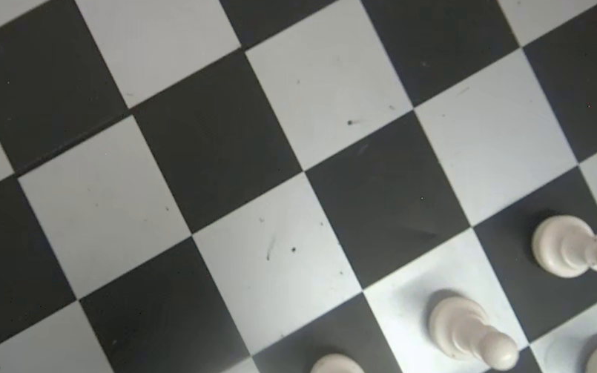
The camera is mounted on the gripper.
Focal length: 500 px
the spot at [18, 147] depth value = 127 mm
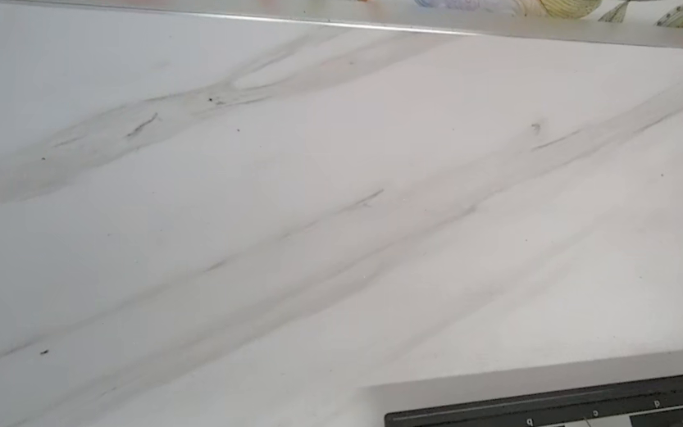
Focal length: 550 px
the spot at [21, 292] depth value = 307 mm
